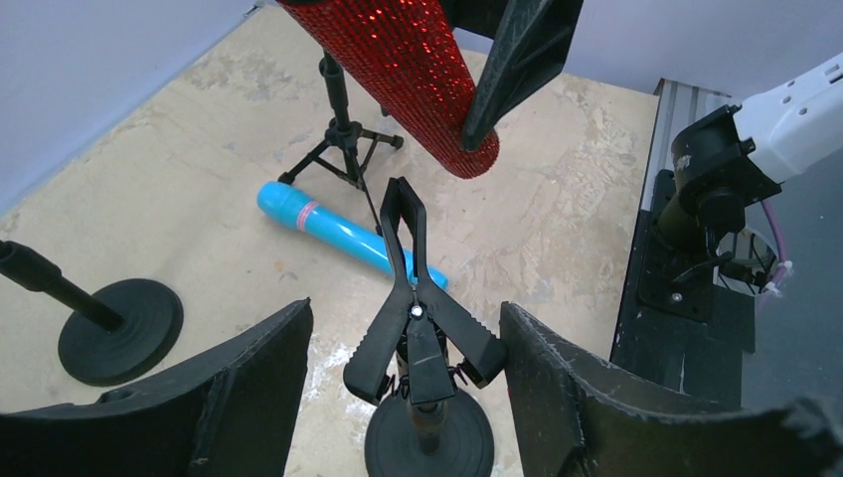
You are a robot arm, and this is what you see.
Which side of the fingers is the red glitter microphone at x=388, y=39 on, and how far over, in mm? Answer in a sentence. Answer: Seen from the wrist camera, the red glitter microphone at x=388, y=39 is offset from the fingertips by 4 mm left.
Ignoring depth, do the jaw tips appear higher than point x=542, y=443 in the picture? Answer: Yes.
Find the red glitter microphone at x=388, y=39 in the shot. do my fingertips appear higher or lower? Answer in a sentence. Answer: In the shot, the fingertips appear lower than the red glitter microphone at x=388, y=39.
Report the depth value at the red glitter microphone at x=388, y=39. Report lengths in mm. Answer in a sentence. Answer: The camera is separated from the red glitter microphone at x=388, y=39 by 134 mm.
